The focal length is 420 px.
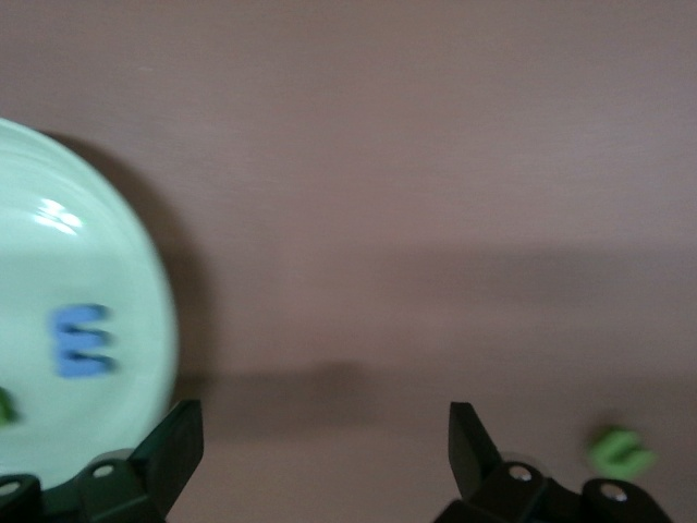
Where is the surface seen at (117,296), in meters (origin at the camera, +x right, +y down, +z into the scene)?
(-0.119, 0.016, 0.212)

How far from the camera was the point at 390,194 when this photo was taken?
0.213 m

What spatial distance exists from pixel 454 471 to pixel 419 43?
7.45 inches

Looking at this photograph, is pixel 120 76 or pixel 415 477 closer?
pixel 120 76

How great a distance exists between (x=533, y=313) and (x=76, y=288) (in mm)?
235

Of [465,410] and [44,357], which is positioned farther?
[44,357]

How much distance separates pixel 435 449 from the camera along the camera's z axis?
0.228 m

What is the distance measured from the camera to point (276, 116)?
209mm

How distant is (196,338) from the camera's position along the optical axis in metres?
0.220

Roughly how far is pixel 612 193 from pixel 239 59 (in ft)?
0.652

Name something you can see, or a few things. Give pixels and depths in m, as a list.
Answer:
- green plate (98,240): 0.209 m

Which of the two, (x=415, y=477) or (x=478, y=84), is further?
(x=415, y=477)

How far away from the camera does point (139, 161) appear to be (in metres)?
0.210

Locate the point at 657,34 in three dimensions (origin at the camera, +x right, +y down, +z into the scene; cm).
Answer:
(14.9, -11.3, 20.5)

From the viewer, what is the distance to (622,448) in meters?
0.221

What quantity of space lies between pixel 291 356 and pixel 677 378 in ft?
0.677

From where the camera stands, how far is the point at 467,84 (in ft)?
0.680

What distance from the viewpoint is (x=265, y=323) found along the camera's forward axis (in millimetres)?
219
